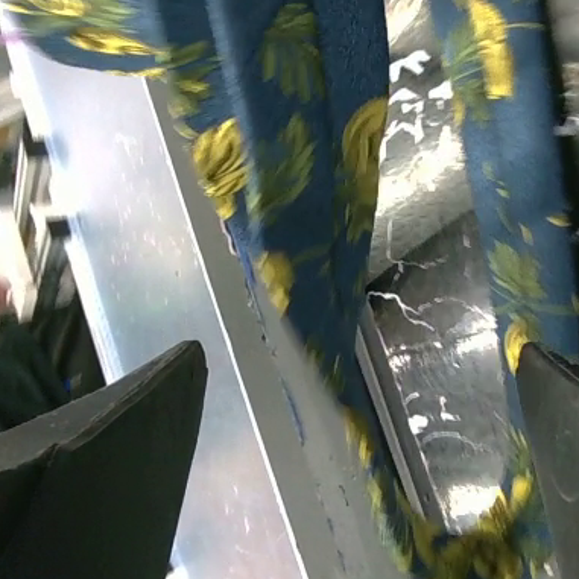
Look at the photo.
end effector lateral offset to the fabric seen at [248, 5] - 0.019 m to the left
